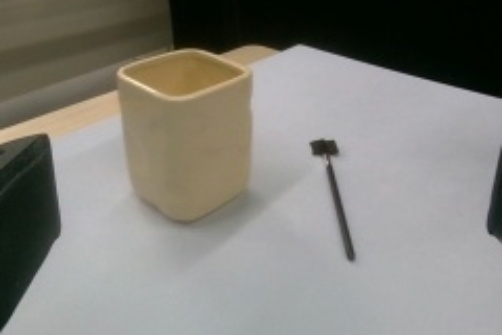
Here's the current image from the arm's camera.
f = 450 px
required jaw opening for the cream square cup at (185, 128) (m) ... 0.095
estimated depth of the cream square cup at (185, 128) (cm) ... 30.7
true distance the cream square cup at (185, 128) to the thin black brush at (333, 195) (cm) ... 15.1
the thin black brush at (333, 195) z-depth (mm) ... 381
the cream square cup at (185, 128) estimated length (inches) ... 5.4
